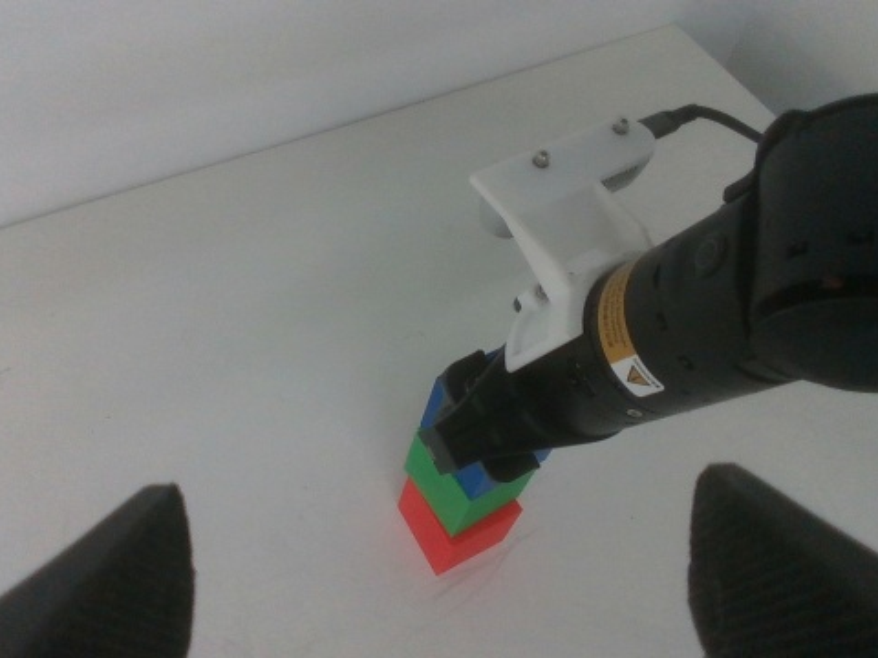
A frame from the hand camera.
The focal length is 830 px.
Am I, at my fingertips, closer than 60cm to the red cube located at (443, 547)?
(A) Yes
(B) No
(A) Yes
